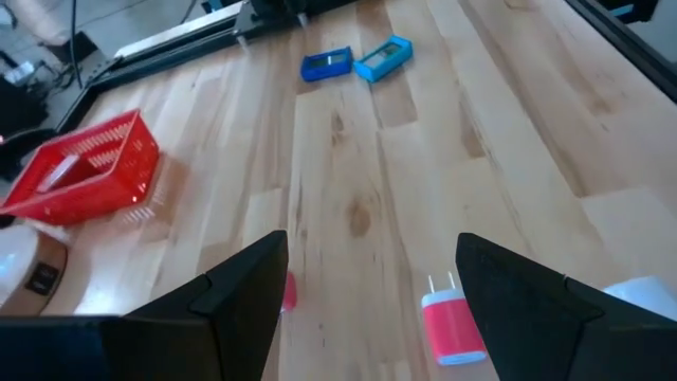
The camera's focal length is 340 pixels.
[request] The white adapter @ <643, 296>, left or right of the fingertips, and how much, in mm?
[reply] 139 millimeters to the right
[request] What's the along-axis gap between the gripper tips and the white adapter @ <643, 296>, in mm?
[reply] 43 millimeters
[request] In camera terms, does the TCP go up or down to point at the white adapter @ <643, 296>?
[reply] down
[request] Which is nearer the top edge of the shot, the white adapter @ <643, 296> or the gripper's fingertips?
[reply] the gripper's fingertips
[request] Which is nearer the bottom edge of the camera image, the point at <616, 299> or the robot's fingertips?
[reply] the point at <616, 299>
